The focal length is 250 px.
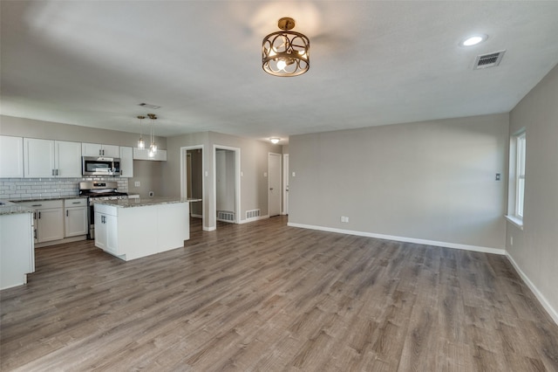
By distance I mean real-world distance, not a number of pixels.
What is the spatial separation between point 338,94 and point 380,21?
5.33ft

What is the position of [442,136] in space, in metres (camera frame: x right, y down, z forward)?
(3.15, -0.95, 4.86)

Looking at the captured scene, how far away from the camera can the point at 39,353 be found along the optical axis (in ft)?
6.40

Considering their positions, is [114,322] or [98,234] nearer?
[114,322]

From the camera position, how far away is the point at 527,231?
3.30 metres

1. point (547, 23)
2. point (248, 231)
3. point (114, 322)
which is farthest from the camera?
point (248, 231)

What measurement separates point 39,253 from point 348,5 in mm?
5849

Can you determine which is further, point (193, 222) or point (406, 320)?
point (193, 222)

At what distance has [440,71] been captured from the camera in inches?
104

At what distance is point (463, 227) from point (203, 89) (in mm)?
5068

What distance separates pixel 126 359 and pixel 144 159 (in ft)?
18.8

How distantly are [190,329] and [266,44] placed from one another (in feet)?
8.41

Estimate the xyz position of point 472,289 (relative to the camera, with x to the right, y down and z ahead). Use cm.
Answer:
(235, 126, 308)

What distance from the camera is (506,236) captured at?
4324 mm

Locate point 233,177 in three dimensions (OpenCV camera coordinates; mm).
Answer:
(-1306, -236, 7211)

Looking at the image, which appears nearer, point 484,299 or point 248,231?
point 484,299

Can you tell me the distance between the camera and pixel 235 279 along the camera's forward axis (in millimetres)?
3311

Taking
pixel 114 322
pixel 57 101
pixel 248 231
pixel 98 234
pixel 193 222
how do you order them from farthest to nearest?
1. pixel 193 222
2. pixel 248 231
3. pixel 98 234
4. pixel 57 101
5. pixel 114 322

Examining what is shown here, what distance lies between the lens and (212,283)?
3199 millimetres

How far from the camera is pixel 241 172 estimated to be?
7.09 meters

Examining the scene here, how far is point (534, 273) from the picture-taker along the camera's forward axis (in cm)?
301

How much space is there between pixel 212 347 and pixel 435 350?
5.82 feet

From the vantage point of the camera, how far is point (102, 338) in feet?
6.98
